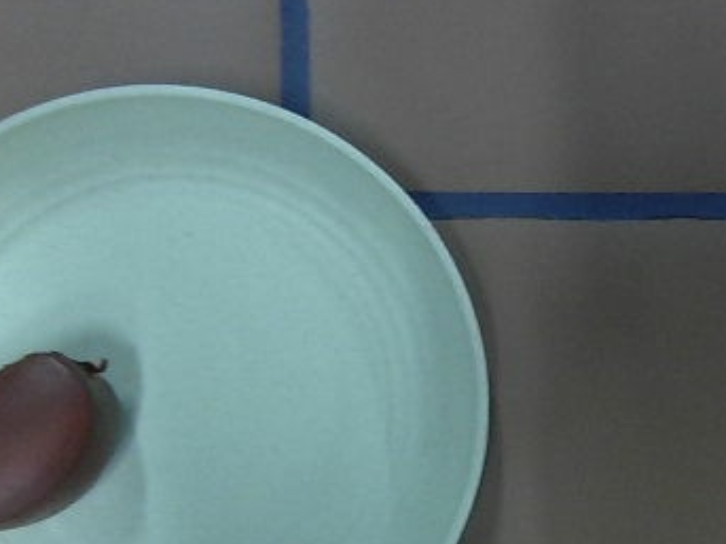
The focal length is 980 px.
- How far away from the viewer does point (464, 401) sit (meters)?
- 0.307 m
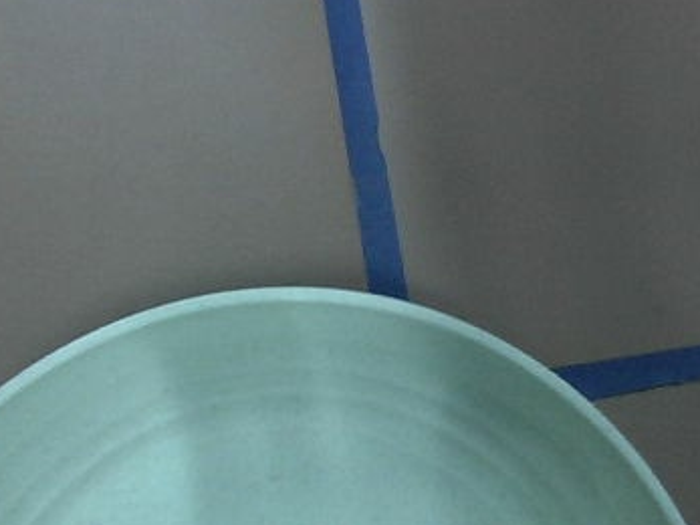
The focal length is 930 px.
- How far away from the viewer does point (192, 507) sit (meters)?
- 0.225 m
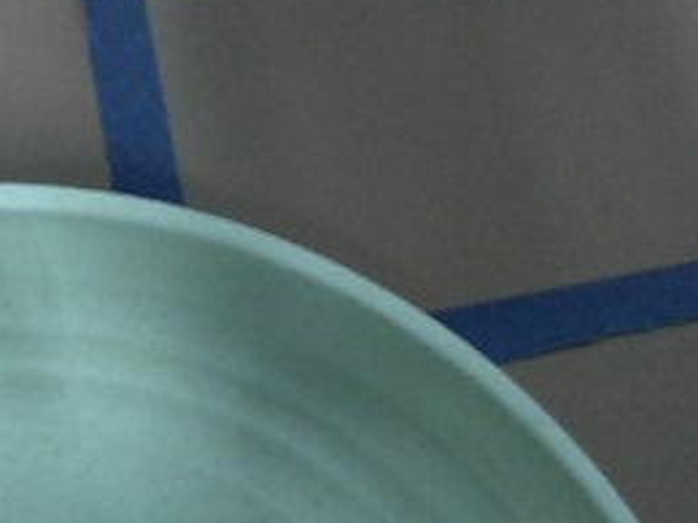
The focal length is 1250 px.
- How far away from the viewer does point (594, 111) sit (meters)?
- 0.199 m
